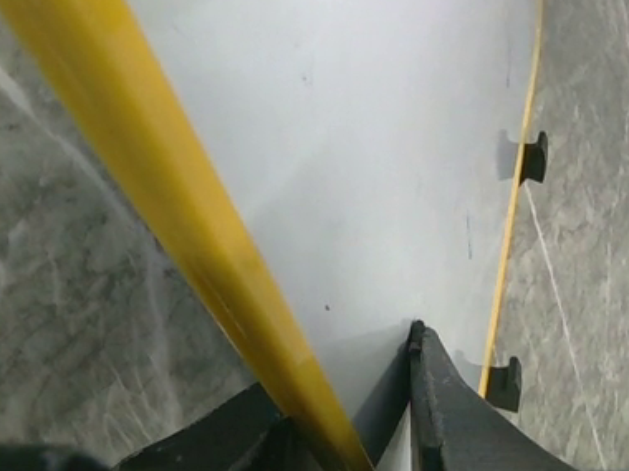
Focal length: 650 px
The spot at (x=586, y=85) lies at roughly 0.481 m from the camera.
Looking at the spot at (x=202, y=265) and the spot at (x=422, y=319), what sits nearer the lens is the spot at (x=202, y=265).
The distance between the camera and the spot at (x=194, y=162) comes out to 0.065 m.
When the spot at (x=470, y=410) and the spot at (x=606, y=180) are compared by distance to the camera, the closer is the spot at (x=470, y=410).
The camera depth at the spot at (x=148, y=440) is 0.232 m.
